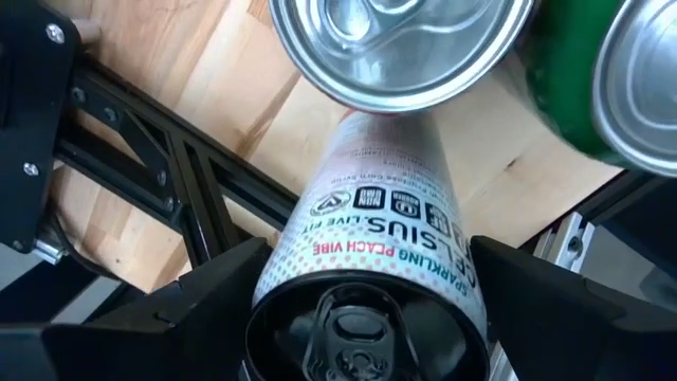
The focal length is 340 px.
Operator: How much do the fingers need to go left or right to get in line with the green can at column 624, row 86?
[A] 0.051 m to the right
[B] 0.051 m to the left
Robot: [A] 0.051 m to the right
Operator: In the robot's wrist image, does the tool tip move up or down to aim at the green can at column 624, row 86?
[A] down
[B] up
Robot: [B] up
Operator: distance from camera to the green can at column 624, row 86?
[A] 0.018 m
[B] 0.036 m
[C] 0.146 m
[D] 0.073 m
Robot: [D] 0.073 m
